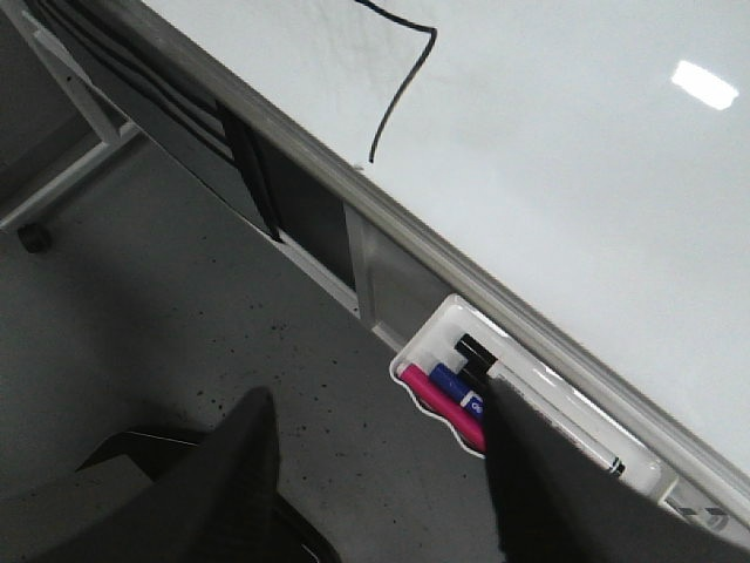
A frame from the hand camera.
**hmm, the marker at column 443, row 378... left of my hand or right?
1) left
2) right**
2) right

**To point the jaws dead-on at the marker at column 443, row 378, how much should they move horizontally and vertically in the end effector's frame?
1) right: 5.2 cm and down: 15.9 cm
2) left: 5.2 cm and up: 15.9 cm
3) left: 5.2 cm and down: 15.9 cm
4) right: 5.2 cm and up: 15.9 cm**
1) right: 5.2 cm and down: 15.9 cm

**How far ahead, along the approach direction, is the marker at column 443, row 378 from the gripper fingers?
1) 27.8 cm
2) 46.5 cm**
1) 27.8 cm

